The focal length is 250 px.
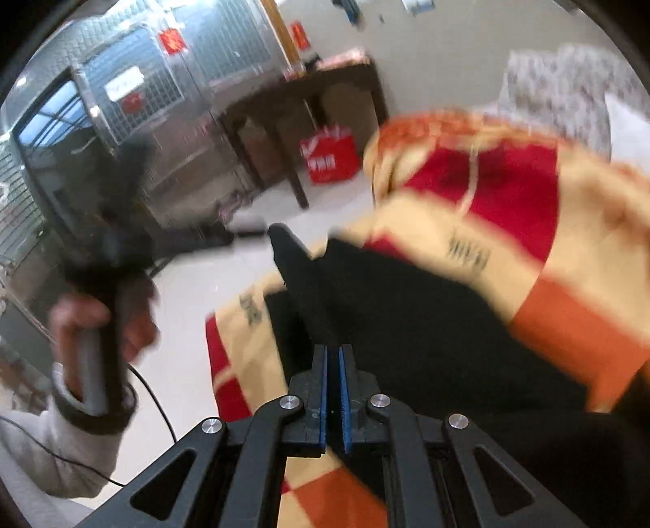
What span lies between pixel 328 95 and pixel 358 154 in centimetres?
59.2

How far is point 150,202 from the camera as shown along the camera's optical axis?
5.243ft

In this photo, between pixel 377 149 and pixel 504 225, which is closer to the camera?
pixel 504 225

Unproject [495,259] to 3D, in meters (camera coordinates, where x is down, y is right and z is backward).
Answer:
(-0.026, 0.153, -0.190)

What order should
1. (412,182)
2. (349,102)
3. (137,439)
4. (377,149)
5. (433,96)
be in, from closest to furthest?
(412,182) < (377,149) < (137,439) < (433,96) < (349,102)

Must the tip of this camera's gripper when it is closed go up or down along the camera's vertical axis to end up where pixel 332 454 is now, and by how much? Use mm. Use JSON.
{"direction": "down", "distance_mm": 75}

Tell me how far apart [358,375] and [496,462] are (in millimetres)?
61

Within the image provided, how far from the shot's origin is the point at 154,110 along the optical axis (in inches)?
46.92

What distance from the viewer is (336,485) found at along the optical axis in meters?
0.126

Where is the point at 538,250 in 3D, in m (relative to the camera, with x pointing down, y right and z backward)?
(-0.038, 0.211, -0.183)

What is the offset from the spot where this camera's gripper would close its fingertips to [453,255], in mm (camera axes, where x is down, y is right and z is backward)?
(-68, 119, -86)

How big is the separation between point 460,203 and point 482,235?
0.251ft

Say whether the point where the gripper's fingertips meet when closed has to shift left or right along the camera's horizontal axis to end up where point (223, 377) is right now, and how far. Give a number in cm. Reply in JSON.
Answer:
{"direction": "left", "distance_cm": 9.7}

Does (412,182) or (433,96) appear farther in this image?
(433,96)

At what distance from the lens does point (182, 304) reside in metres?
1.358

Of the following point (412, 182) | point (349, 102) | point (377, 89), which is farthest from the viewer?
point (349, 102)

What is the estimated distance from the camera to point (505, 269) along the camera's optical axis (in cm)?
18.2

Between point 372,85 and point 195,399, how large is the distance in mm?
2000

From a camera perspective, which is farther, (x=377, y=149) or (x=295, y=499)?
(x=377, y=149)

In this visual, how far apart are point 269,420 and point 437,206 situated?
0.281m

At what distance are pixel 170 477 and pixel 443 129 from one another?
0.599m

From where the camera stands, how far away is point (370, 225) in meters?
0.293

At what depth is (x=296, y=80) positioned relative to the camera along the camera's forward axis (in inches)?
39.66

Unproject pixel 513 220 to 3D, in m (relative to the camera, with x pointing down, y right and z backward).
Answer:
(-0.075, 0.205, -0.213)

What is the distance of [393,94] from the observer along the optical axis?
120.7cm

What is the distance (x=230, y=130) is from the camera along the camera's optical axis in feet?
4.964

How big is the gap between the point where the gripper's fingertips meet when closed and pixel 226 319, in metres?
0.173
